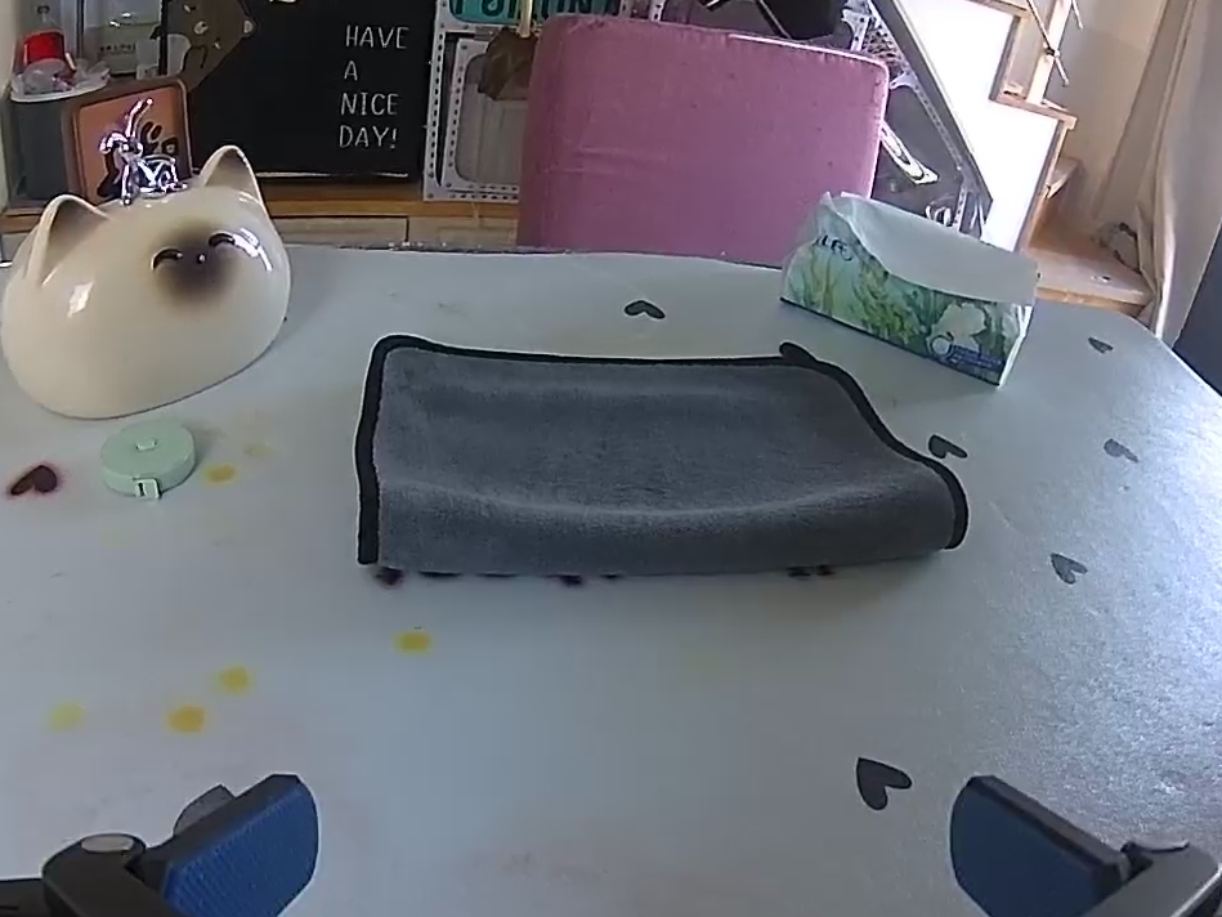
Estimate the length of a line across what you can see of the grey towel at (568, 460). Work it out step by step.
Physical size: about 29.4 cm
Endpoints: (355, 456), (946, 468)
Apparent size = sqrt((946 - 355)^2 + (468 - 456)^2) = 591 px
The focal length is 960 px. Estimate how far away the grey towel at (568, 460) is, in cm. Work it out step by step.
Distance from the camera = focal length * physical size / apparent size = 960 * 29.4 / 591 = 47.8 cm
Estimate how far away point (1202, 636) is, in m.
0.469
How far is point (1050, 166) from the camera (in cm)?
221.3
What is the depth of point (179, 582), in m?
0.381
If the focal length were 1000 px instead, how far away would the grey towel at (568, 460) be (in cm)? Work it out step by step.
Distance from the camera = focal length * physical size / apparent size = 1000 * 29.4 / 591 = 49.7 cm
